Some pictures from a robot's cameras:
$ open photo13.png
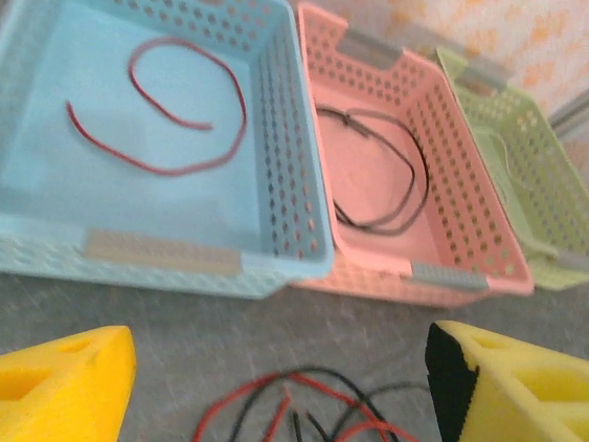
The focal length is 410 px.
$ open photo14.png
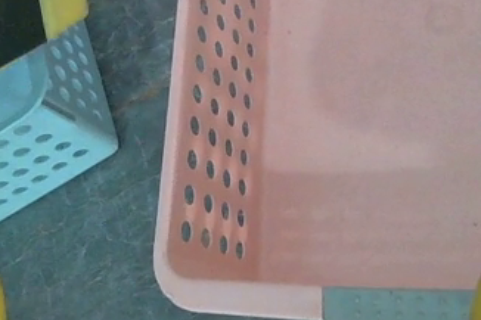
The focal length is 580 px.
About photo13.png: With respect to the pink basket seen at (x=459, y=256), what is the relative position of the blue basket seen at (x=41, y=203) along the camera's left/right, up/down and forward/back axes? 0.343 meters left; 0.057 meters up; 0.144 meters back
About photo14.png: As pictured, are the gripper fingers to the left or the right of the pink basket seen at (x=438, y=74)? left
